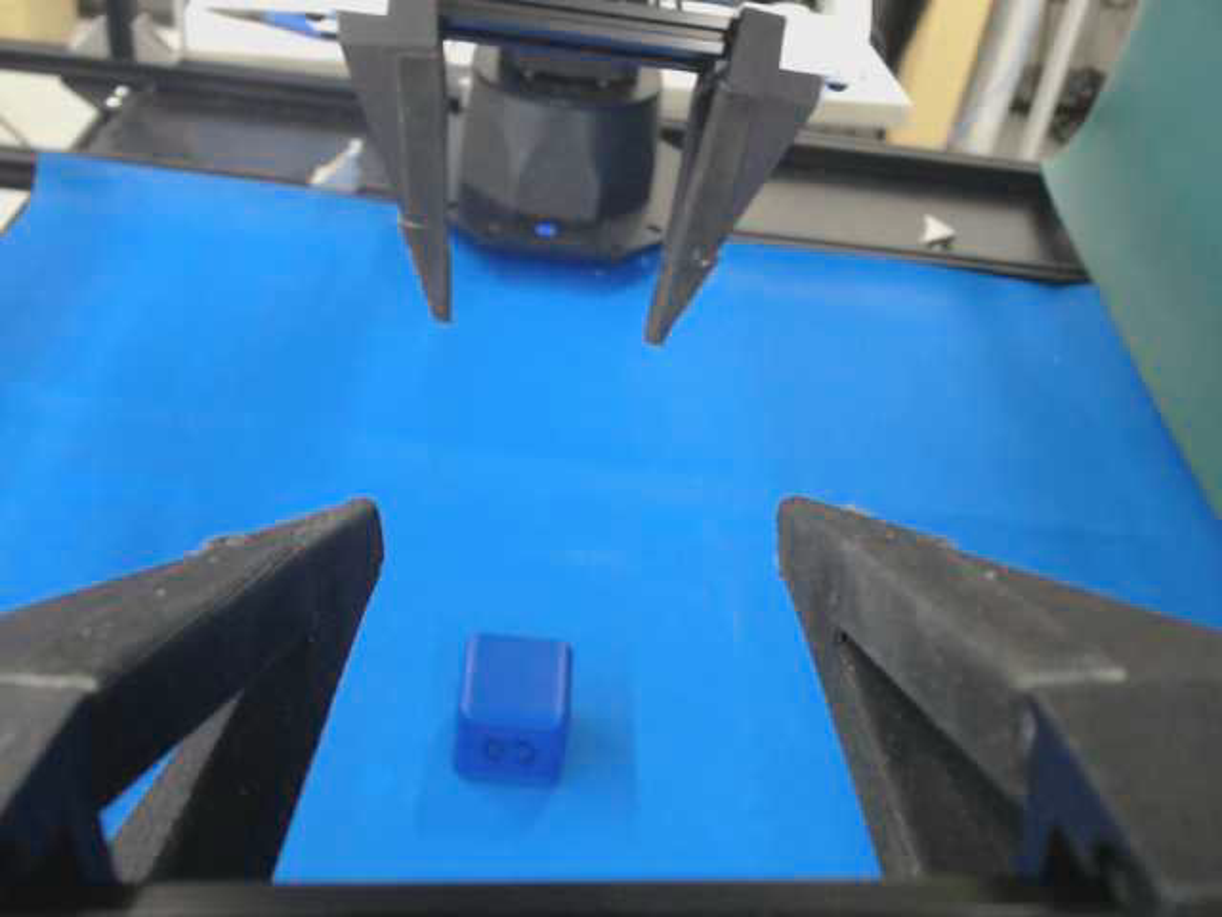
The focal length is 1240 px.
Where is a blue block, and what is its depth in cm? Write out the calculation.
Pixel: (510, 740)
Edge pixels: (507, 779), (521, 639)
Span in pixels = √((521 - 507)² + (779 - 639)²) = 141 px
Physical span ≈ 5.2 cm
Distance from the camera = focal length · physical span / span in pixels = 1240 · 5.2 / 141 = 45.7 cm
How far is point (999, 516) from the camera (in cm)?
62.7
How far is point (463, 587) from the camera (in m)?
0.535
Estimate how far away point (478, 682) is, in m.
0.449
